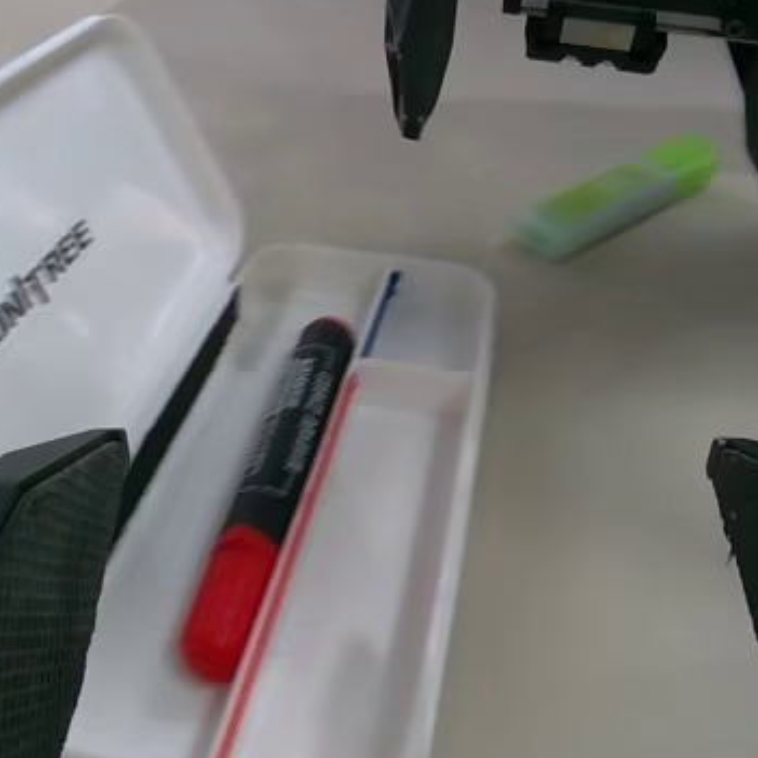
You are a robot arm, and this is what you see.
What gripper opening do I need for the red marker in centimetres?
1.8 cm.
what is distance of the red marker to the camera
1) 23.1 cm
2) 11.7 cm
1
